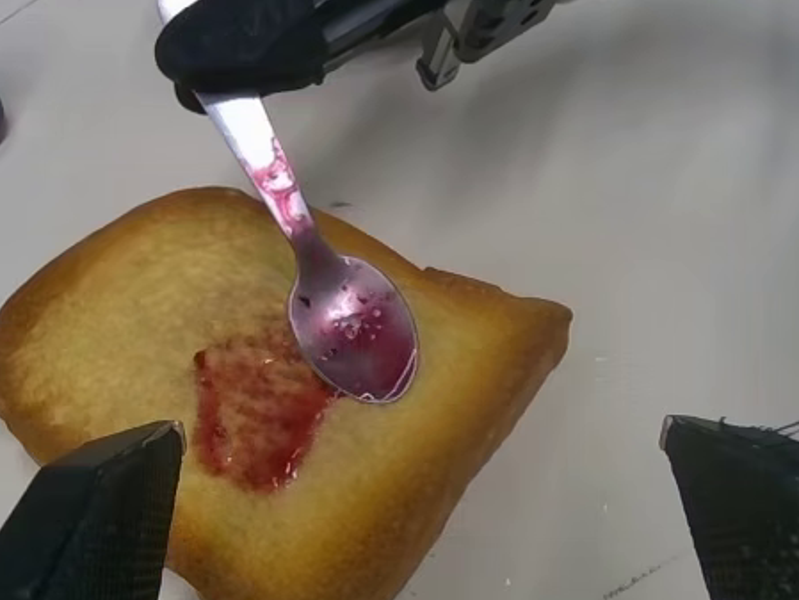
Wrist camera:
How wide is the jam @ (264, 403) from the gripper's point of view? Around 3 centimetres.
Work out how far the jam @ (264, 403) is from the camera's viewpoint. Around 17 centimetres.
What's the z-distance of the spoon from the camera? Around 17 centimetres.
